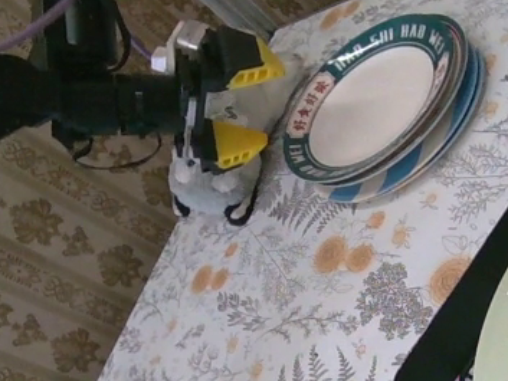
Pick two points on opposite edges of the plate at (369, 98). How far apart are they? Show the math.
Actual span: about 20.4 cm
Edge pixels: (296, 173), (450, 19)
Span in the image = sqrt((450 - 296)^2 + (173 - 19)^2) = 218 px
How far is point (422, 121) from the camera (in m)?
0.490
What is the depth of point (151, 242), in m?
0.886
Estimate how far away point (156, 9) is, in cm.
86.1
